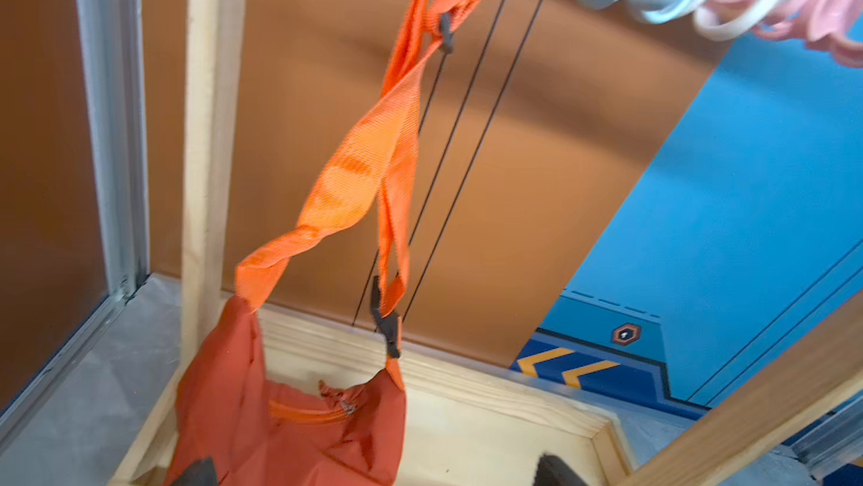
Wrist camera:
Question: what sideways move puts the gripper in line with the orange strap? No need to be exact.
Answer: 6 mm to the left

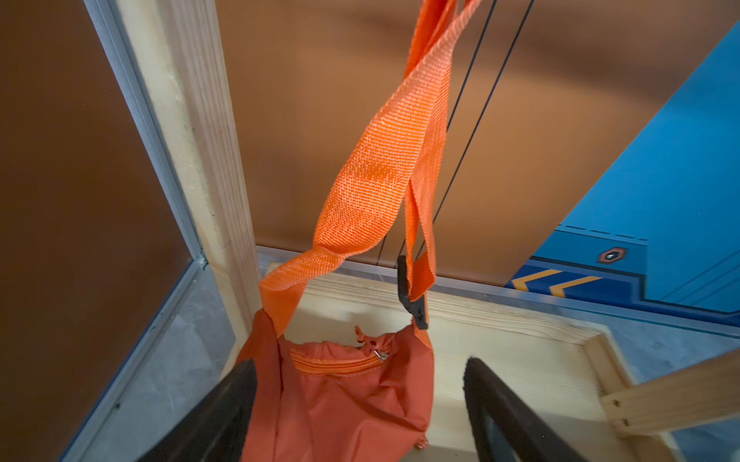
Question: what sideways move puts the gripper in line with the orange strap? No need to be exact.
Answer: 13 mm to the right

